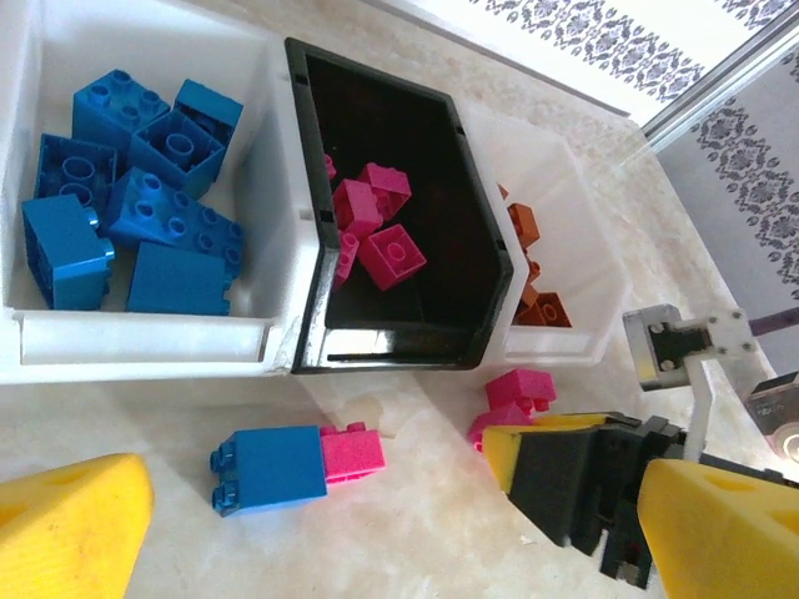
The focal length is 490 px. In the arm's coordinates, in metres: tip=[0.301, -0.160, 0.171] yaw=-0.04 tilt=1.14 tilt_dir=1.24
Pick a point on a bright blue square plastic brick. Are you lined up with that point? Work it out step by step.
Bright blue square plastic brick: at (267, 467)
Going straight down, the gripper lands at: (195, 564)
Offset right in the image ≈ 0.015 m
Offset up in the image ≈ 0.035 m
Image right, in the arm's axes = (cos(yaw), sin(yaw)) = (cos(-0.04), sin(-0.04)) = (0.999, -0.040)
Image up, in the arm's axes = (-sin(yaw), cos(yaw)) = (0.040, 0.999)
Move = offset right * image right + offset up * image up = 0.015 * (0.999, -0.040) + 0.035 * (0.040, 0.999) = (0.016, 0.034) m
Target = tip + move = (0.301, -0.160) + (0.016, 0.034) = (0.317, -0.126) m
Length of the move = sqrt(0.016^2 + 0.034^2) = 0.038 m
Lined up (within 0.02 m)? 0.038 >= 0.02, so no
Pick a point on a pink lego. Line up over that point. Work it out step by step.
Pink lego: at (390, 255)
Going straight down, the gripper lands at: (195, 564)
Offset right in the image ≈ 0.073 m
Offset up in the image ≈ 0.177 m
Image right, in the arm's axes = (cos(yaw), sin(yaw)) = (cos(-0.04), sin(-0.04)) = (0.999, -0.040)
Image up, in the arm's axes = (-sin(yaw), cos(yaw)) = (0.040, 0.999)
Move = offset right * image right + offset up * image up = 0.073 * (0.999, -0.040) + 0.177 * (0.040, 0.999) = (0.080, 0.174) m
Target = tip + move = (0.301, -0.160) + (0.080, 0.174) = (0.381, 0.014) m
Length of the move = sqrt(0.080^2 + 0.174^2) = 0.192 m
Lined up before the move (within 0.02 m)? 0.192 >= 0.02, so no
